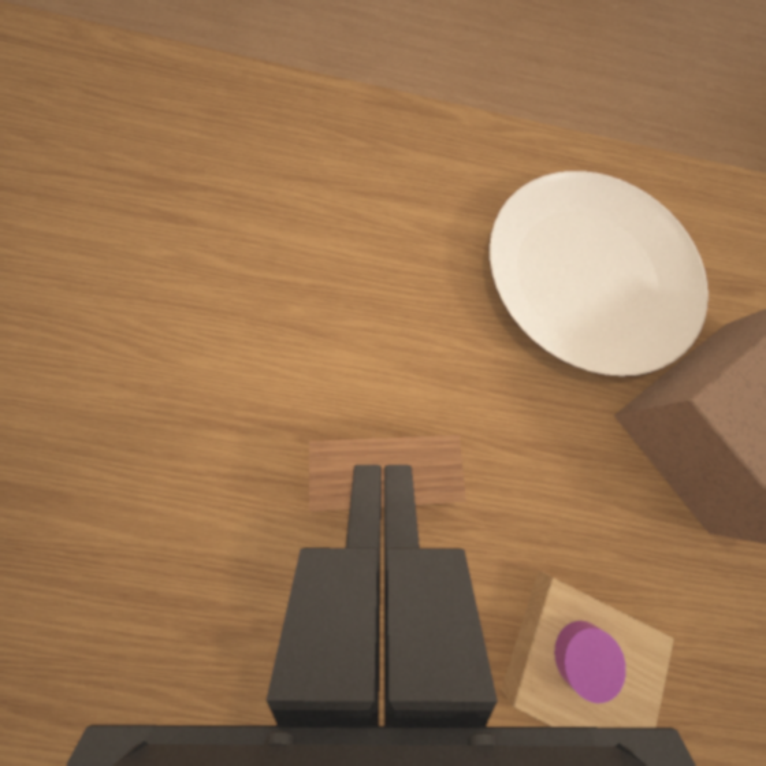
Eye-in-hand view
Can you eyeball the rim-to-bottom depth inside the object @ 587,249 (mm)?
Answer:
12
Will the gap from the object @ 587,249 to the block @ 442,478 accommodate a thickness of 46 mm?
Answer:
yes
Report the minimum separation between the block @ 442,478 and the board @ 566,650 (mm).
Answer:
60
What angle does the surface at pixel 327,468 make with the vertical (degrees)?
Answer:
90
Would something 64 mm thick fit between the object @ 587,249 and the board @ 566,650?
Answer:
yes
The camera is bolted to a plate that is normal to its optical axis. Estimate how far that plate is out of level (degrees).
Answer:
15
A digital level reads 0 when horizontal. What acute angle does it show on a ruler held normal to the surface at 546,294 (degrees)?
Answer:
90
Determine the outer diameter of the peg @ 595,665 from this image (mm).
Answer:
30
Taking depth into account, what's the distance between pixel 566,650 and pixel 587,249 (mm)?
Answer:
237
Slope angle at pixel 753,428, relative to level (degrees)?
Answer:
0
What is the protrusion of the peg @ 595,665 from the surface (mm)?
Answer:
9
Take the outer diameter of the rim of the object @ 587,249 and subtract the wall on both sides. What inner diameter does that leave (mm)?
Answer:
145
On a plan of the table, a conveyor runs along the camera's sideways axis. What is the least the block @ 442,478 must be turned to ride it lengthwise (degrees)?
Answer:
3
